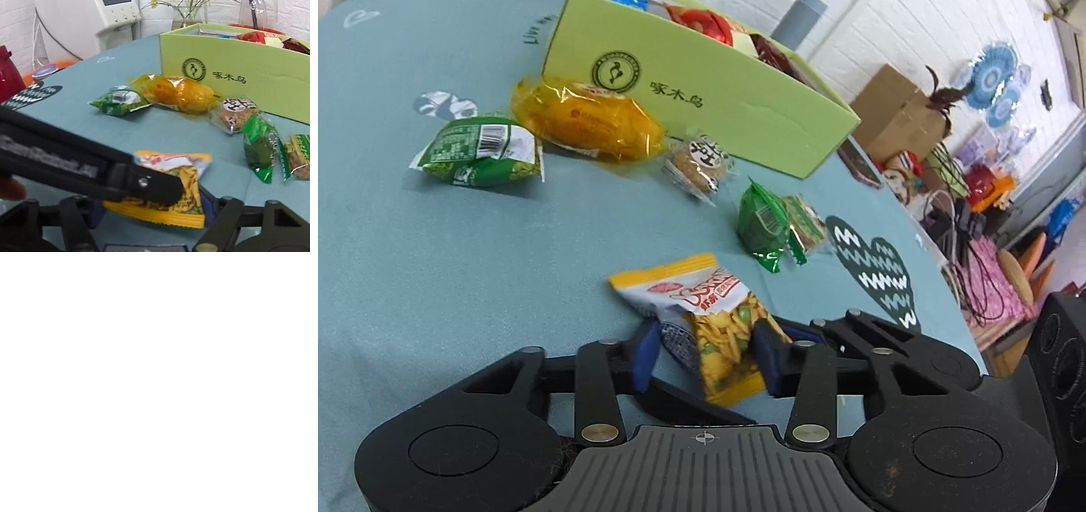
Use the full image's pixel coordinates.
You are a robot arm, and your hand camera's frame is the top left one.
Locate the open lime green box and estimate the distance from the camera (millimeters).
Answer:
(266, 84), 235 millimeters

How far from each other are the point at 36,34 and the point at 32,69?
0.623 ft

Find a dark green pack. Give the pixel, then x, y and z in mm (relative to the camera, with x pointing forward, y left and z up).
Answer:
[261,146], at (155, -87, -16)

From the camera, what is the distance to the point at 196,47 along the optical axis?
0.852 ft

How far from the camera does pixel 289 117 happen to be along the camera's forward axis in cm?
23.7

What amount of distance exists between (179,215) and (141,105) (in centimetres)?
16.5

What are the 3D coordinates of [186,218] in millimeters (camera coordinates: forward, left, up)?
(117, -19, -55)

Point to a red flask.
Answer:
[1,79]

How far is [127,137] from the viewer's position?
0.762 ft

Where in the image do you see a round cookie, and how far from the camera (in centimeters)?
(236,114), 21.2 centimeters

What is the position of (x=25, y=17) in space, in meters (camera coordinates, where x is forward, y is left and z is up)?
(0.809, 0.649, 0.564)

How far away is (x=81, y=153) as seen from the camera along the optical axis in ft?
0.22

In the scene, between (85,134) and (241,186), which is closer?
(241,186)

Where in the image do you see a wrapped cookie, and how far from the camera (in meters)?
[306, 158], 0.154 meters

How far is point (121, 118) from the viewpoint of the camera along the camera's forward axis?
0.27 meters

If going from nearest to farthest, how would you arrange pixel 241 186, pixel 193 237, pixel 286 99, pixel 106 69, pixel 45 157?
pixel 45 157, pixel 193 237, pixel 241 186, pixel 286 99, pixel 106 69

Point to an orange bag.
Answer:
(179, 93)

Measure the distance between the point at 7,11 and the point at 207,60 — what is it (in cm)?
102.1

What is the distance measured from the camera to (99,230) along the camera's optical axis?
140 mm

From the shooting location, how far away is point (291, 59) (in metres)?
0.20

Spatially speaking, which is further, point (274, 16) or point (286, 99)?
point (274, 16)

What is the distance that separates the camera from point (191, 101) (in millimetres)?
245

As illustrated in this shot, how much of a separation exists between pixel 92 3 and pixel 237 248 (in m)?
0.78
